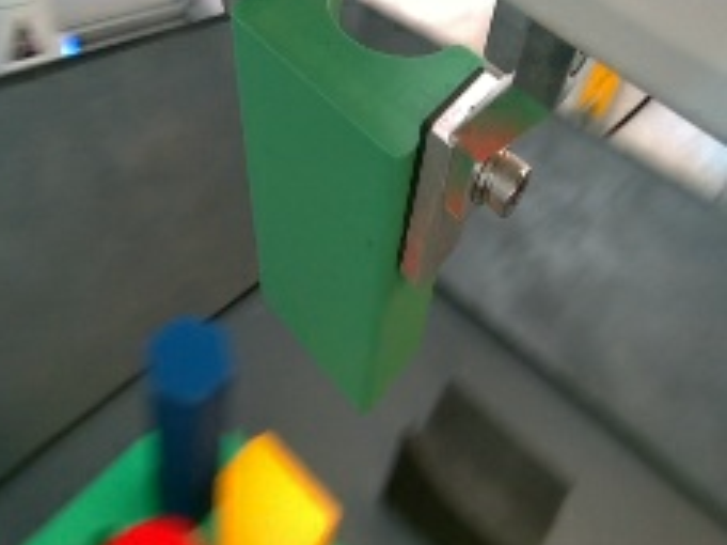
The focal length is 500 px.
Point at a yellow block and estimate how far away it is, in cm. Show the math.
Position in the image: (280, 524)
Edge pixels: (219, 522), (337, 522)
Size in pixels = 337 - 219 = 118 px
True size ≈ 6.9 cm
Distance = focal length * true size / size in pixels = 500 * 6.9 / 118 = 29.2 cm
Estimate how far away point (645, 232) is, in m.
0.53
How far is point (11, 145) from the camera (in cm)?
39.3
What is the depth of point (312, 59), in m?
0.12
